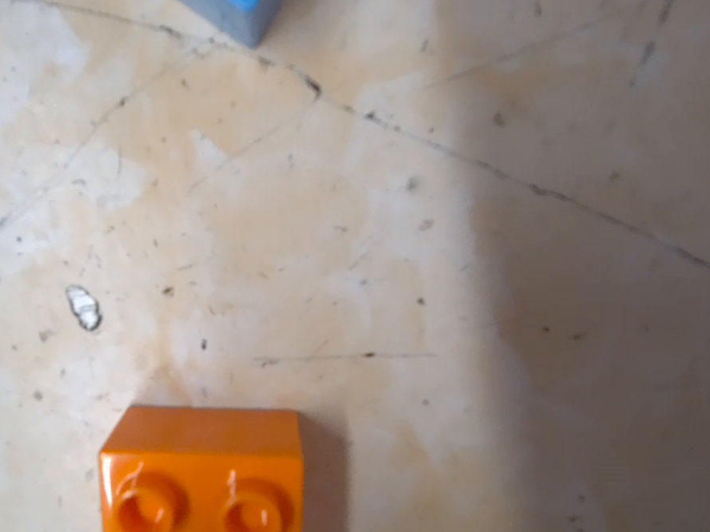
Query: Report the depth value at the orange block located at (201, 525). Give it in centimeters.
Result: Around 7.6cm.
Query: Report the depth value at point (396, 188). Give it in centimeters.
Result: Around 9.8cm.
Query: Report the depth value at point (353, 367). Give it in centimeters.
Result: Around 10.0cm.
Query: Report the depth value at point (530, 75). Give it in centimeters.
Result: Around 9.9cm.
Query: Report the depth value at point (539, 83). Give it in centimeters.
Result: Around 10.0cm.
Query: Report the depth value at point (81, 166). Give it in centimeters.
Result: Around 8.8cm.
